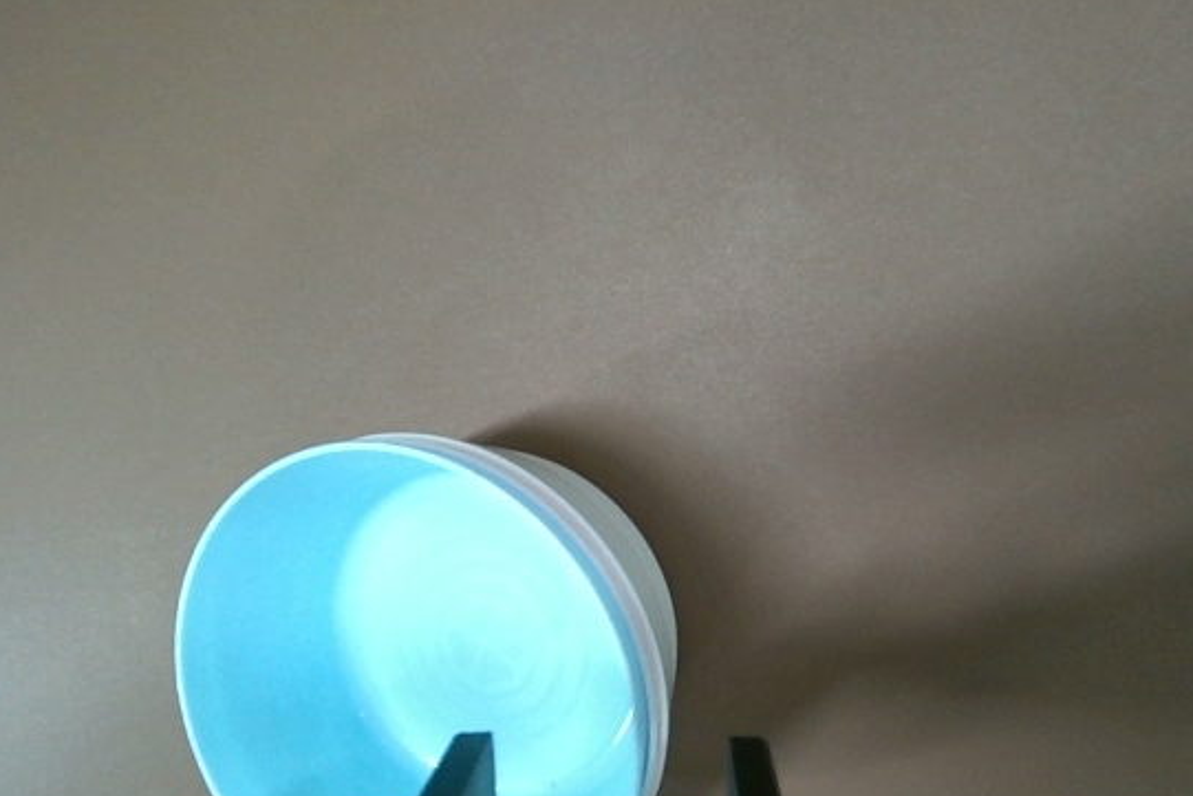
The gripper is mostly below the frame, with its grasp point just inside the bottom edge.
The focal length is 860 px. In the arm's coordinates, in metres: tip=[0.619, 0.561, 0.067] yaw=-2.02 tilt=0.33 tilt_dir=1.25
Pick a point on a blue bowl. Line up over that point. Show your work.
Blue bowl: pixel (402, 647)
Going straight down, the gripper lands at: (640, 747)
Gap right in the image ≈ -0.086 m
Gap up in the image ≈ -0.001 m
Image right, in the arm's axes = (cos(yaw), sin(yaw)) = (cos(-2.02), sin(-2.02)) = (-0.434, -0.901)
Image up, in the arm's axes = (-sin(yaw), cos(yaw)) = (0.901, -0.434)
Move = gap right * image right + gap up * image up = -0.086 * (-0.434, -0.901) + (-0.001) * (0.901, -0.434) = (0.036, 0.078) m
Goal = tip + move = (0.619, 0.561) + (0.036, 0.078) = (0.655, 0.639) m
Distance to move = sqrt(0.036^2 + 0.078^2) = 0.086 m
Lined up before moving (within 0.02 m)? 0.086 >= 0.02, so no
